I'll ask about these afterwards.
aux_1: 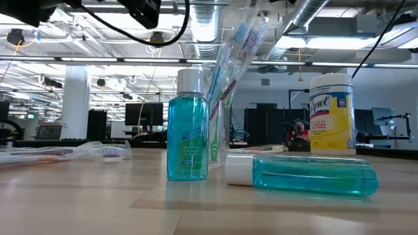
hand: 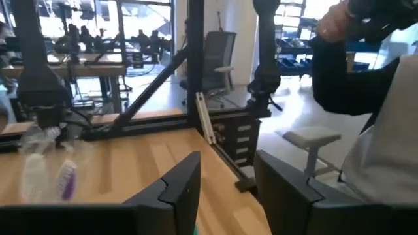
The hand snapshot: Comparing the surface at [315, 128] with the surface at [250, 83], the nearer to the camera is the surface at [250, 83].
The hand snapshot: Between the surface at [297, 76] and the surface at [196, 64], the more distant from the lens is the surface at [297, 76].
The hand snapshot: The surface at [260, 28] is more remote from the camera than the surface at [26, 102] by 18.8 cm.
